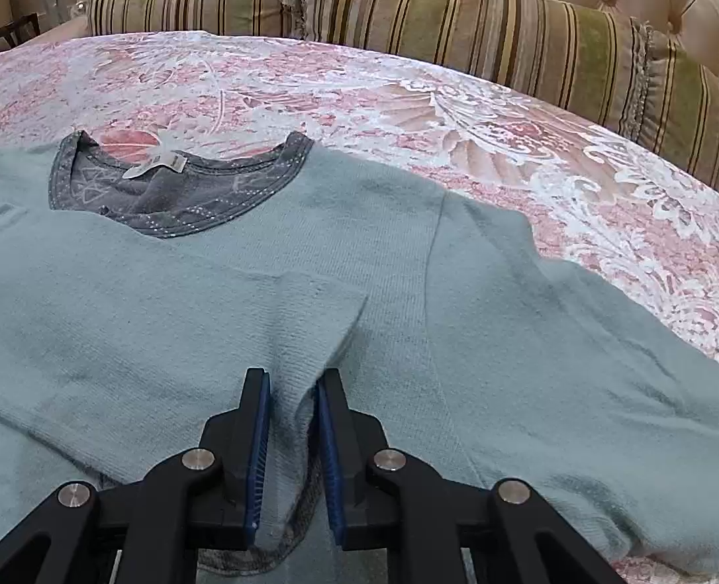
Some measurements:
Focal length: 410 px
> Pick the nearer of the point at 31,457 and the point at 582,341.
1) the point at 31,457 2) the point at 582,341
1
> What's the depth to the point at 437,539?
1) 1.2 centimeters 2) 13.0 centimeters 3) 5.9 centimeters 4) 2.7 centimeters
3
> What is the Euclidean distance between the point at 582,341 and the point at 322,581?
1) 7.8 centimeters 2) 12.5 centimeters 3) 20.2 centimeters 4) 4.8 centimeters
2
> Estimate the camera's range to the point at 437,130.
1) 16.3 centimeters 2) 24.0 centimeters
2
